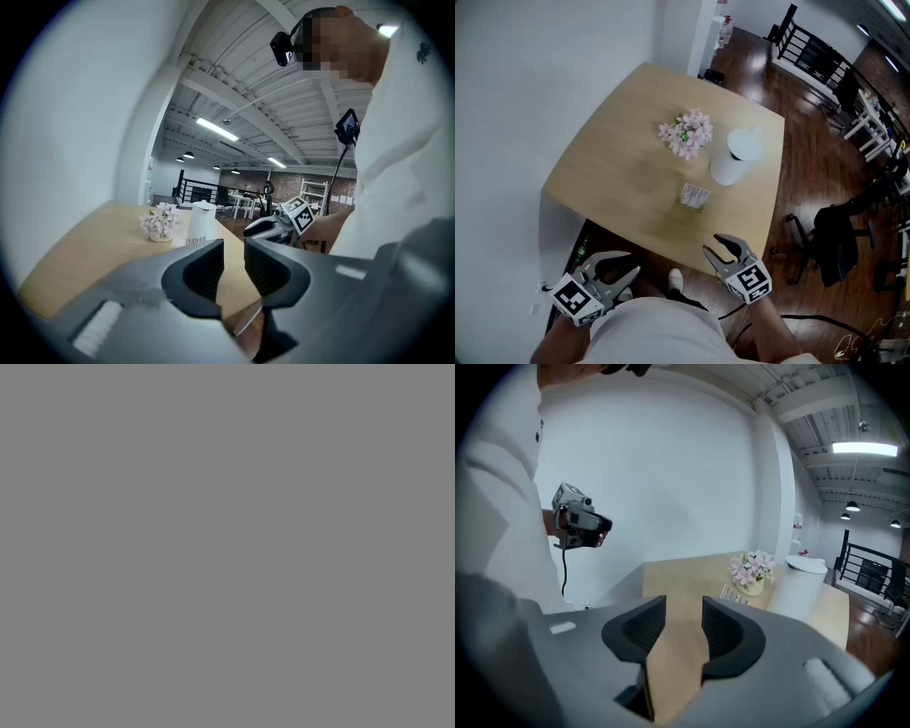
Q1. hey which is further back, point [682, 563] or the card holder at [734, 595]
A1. point [682, 563]

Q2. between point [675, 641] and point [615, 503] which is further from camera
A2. point [615, 503]

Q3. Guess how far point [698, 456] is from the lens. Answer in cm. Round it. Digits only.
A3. 71

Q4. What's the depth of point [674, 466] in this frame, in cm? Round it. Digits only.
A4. 68

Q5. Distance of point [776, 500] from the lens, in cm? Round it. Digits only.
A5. 84

